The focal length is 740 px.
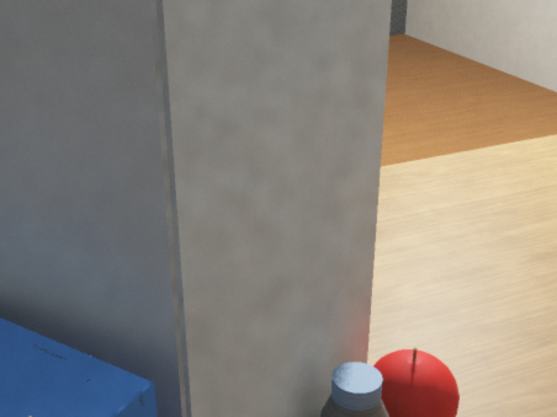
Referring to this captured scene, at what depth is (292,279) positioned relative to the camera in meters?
0.40

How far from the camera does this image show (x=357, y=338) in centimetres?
55.4

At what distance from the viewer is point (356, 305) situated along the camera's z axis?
1.750 feet

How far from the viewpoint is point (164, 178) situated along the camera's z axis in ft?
0.88

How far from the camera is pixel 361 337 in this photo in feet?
1.85

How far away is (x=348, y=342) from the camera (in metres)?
0.53

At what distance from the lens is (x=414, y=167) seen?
3.331ft

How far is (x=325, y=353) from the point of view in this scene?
1.591 feet

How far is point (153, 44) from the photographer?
0.25 meters
